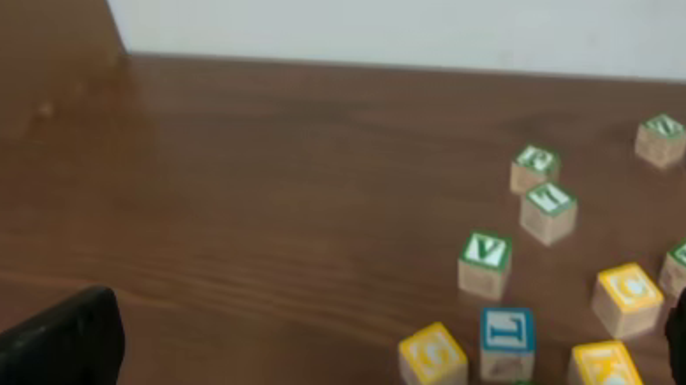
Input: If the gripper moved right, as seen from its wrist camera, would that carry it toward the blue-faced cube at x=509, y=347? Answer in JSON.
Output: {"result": "yes"}
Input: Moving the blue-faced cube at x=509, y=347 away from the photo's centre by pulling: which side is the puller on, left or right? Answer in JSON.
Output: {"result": "right"}
